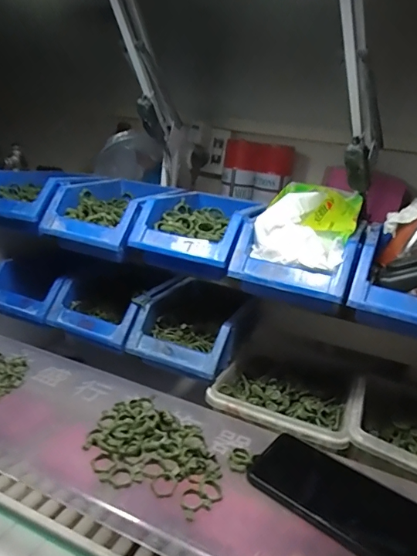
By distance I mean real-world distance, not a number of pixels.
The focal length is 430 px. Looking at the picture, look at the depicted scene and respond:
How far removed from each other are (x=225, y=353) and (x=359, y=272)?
189 millimetres

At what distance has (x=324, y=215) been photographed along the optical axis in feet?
1.67

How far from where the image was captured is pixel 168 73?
2.301 feet

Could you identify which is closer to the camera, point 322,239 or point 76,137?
point 322,239

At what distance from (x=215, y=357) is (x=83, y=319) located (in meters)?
0.19

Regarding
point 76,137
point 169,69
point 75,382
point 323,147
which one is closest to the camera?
point 75,382

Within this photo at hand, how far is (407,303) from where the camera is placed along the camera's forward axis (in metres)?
0.41

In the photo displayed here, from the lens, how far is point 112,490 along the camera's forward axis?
36.8 cm

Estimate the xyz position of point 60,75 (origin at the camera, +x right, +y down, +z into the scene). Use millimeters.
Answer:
(-254, -348, 741)

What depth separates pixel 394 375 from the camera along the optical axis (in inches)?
24.23

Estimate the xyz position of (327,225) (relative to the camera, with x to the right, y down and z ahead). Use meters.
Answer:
(0.139, -0.061, 0.506)

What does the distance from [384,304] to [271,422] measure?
0.17 metres

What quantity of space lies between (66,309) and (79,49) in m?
0.46

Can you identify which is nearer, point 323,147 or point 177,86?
point 177,86

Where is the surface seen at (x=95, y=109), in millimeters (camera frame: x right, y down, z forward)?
(-238, -355, 909)

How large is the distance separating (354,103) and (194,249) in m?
0.24

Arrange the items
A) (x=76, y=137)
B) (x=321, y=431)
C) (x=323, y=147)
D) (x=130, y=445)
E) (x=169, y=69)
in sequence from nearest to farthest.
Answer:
(x=130, y=445) < (x=321, y=431) < (x=169, y=69) < (x=323, y=147) < (x=76, y=137)

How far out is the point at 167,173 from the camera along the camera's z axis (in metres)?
0.67

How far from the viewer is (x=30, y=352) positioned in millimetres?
566

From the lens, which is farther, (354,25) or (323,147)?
(323,147)

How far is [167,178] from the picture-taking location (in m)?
0.67

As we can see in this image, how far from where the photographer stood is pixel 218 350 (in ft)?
1.68

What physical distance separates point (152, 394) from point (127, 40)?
43.7cm
